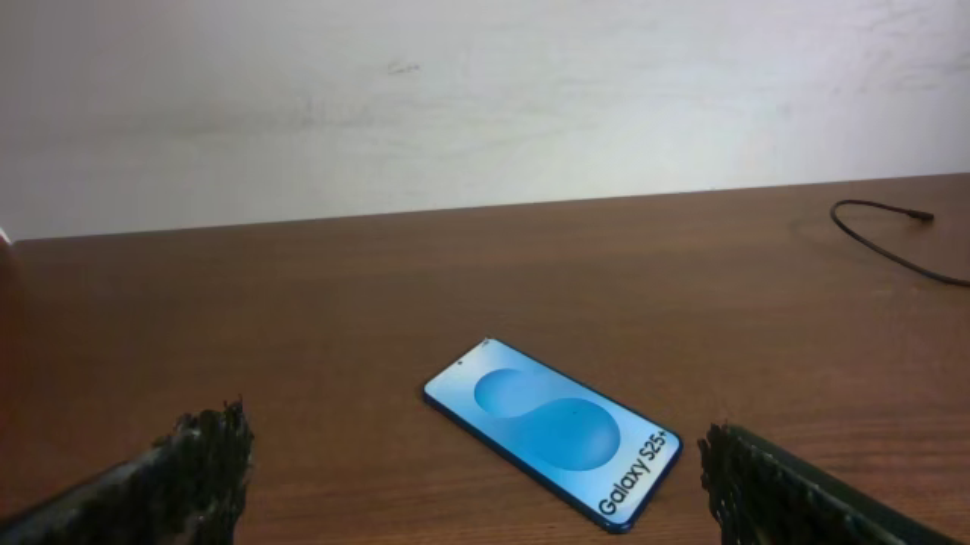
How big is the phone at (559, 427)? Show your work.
Actual span ~ 15.6 cm
Endpoints: (458, 360), (653, 490)
Span in pixels = sqrt((653 - 458)**2 + (490 - 360)**2) = 234 px
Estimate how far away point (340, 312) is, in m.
0.44
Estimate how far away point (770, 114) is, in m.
0.59
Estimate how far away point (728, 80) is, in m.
0.56
